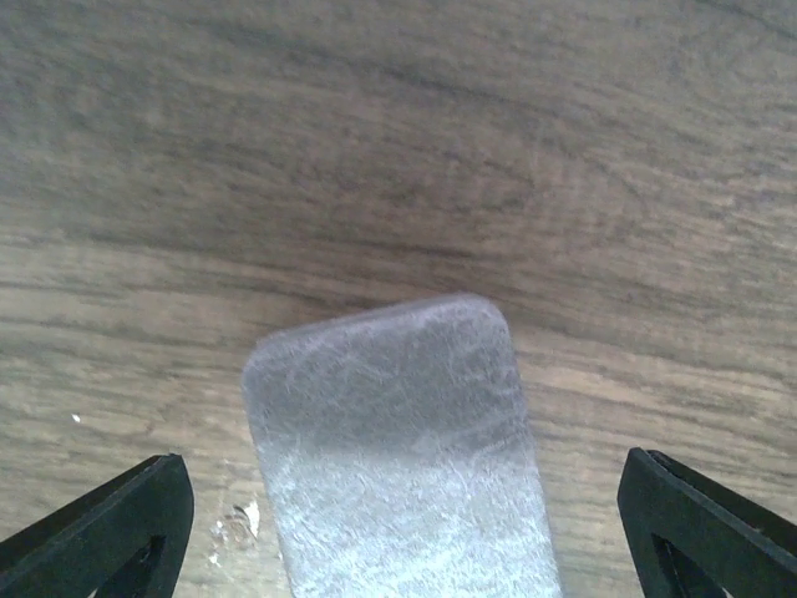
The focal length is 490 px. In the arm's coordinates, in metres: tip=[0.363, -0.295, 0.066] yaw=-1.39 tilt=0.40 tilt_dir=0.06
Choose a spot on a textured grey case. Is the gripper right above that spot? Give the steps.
Textured grey case: pixel (389, 420)
Where the gripper would land: (402, 448)
Gap right in the image: about -0.004 m
Gap up in the image: about 0.007 m
Image right, in the arm's axes = (cos(yaw), sin(yaw)) = (cos(-1.39), sin(-1.39)) = (0.180, -0.984)
Image up, in the arm's axes = (-sin(yaw), cos(yaw)) = (0.984, 0.180)
Move = gap right * image right + gap up * image up = -0.004 * (0.180, -0.984) + 0.007 * (0.984, 0.180) = (0.006, 0.005) m
Target = tip + move = (0.363, -0.295) + (0.006, 0.005) = (0.369, -0.290) m
Distance to move = sqrt(0.006^2 + 0.005^2) = 0.008 m
Lined up (within 0.02 m)? 0.008 < 0.02, so yes
